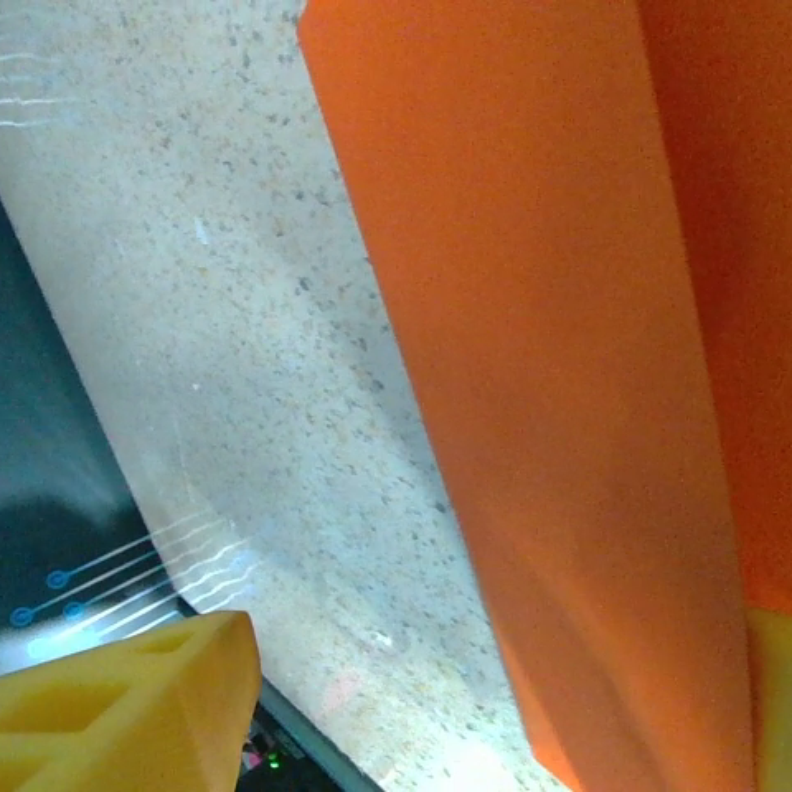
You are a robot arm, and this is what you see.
<question>In gripper coordinates, how is the paper near column 573, row 414 offset from the fingertips?</question>
<answer>0.016 m right / 0.020 m up / 0.034 m forward</answer>
